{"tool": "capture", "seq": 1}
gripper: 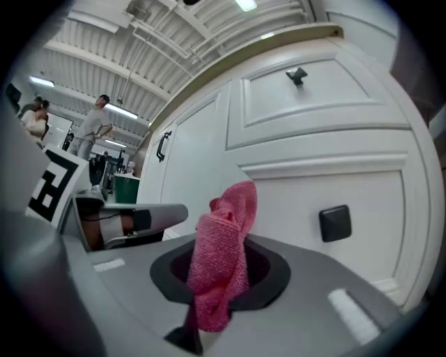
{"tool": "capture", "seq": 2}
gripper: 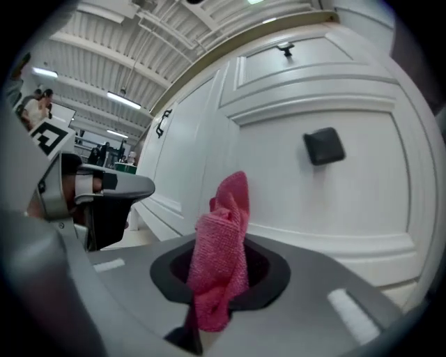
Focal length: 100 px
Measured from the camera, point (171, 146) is 0.264 m away.
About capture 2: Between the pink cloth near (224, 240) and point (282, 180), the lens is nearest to the pink cloth near (224, 240).
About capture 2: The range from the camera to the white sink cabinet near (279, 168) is 0.095 m.
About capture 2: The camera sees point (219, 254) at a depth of 0.067 m.
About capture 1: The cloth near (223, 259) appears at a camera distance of 0.065 m.
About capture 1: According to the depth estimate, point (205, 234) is 0.072 m from the camera.
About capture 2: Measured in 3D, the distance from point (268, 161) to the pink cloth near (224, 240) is 0.084 m.
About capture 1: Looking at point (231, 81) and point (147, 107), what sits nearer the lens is point (231, 81).
